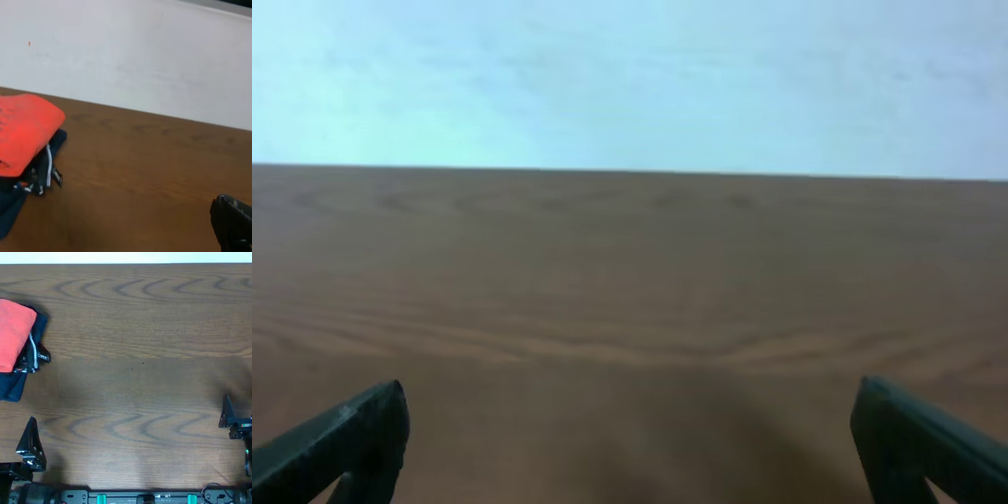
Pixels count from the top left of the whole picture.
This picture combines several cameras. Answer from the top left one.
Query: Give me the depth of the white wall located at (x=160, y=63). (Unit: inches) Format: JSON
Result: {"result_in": 28.0}
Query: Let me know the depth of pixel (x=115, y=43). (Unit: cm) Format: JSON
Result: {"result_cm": 66.7}
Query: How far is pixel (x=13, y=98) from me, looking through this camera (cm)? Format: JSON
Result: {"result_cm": 43.9}
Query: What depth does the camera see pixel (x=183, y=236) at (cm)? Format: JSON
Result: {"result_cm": 48.4}
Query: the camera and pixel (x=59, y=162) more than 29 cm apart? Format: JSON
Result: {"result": true}
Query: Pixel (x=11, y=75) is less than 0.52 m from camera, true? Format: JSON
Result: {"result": false}
